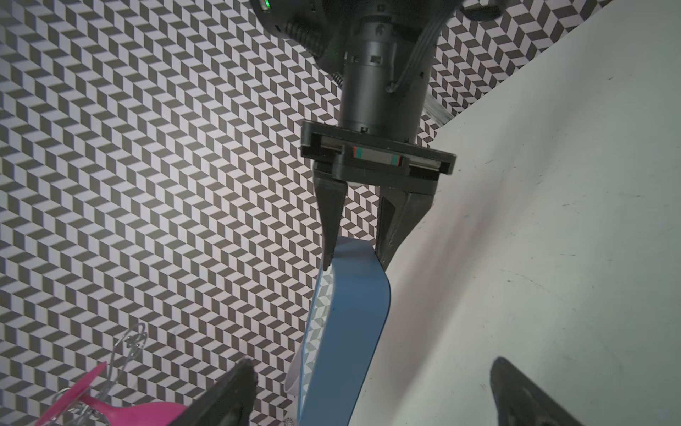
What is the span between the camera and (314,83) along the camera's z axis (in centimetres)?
63.0

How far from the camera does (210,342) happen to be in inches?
22.56

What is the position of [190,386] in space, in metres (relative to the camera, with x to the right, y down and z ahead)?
(-0.374, 0.371, 0.559)

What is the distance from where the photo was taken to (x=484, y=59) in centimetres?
53.1

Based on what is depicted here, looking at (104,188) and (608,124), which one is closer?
(608,124)

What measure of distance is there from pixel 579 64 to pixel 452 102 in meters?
0.394

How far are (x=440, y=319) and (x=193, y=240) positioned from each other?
55.9cm

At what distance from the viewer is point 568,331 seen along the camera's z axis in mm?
156

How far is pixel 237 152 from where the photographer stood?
58.4 cm

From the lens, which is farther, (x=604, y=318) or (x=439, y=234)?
(x=439, y=234)

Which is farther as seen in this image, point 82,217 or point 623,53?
point 82,217

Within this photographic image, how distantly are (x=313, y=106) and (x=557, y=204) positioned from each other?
0.569 metres

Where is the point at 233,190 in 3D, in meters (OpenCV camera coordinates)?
(-0.284, -0.063, 0.583)

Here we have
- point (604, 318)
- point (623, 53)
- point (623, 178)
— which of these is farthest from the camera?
point (623, 53)

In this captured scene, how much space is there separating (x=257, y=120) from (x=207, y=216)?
25.3cm

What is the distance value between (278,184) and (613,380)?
603mm

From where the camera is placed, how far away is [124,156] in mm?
522

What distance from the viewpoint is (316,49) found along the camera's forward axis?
14.9cm

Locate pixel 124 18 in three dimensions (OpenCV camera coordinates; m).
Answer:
(-0.489, -0.406, 0.517)

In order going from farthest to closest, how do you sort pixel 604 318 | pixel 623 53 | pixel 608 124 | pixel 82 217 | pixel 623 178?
pixel 82 217 → pixel 623 53 → pixel 608 124 → pixel 623 178 → pixel 604 318

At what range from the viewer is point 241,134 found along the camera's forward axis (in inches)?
23.03

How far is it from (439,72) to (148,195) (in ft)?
2.497

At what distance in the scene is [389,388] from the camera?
265 mm
